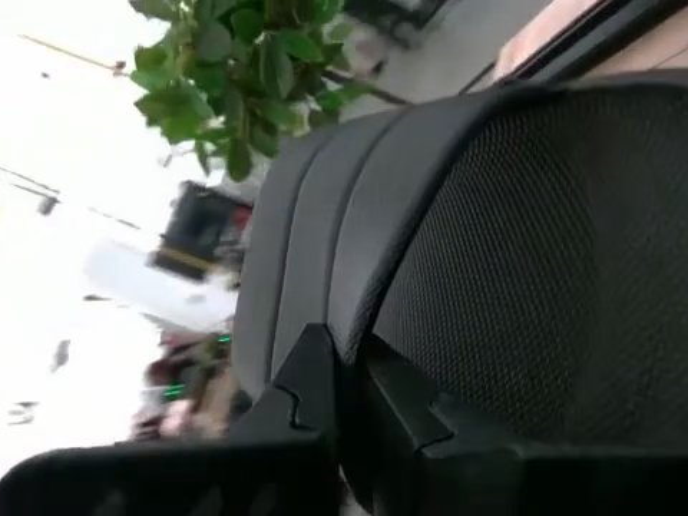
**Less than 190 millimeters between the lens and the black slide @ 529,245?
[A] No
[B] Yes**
B

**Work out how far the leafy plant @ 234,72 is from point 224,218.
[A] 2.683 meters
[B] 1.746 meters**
A

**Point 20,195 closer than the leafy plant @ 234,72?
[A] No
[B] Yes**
A

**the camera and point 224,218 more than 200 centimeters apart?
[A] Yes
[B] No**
A

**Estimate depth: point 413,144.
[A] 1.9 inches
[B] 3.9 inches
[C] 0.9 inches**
B

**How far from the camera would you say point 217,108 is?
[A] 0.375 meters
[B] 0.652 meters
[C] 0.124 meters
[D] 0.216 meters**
A

